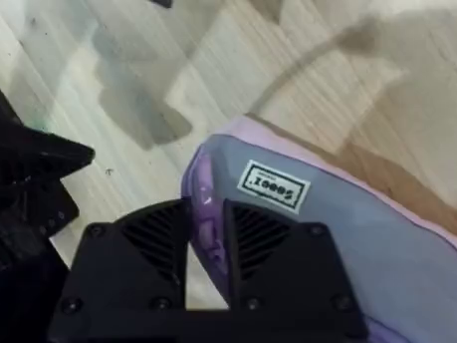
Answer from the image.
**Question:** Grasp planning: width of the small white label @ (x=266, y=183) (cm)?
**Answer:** 1.9 centimetres

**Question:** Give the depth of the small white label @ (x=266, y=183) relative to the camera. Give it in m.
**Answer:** 0.225 metres

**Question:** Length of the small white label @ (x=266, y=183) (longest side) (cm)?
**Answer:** 4.0 centimetres

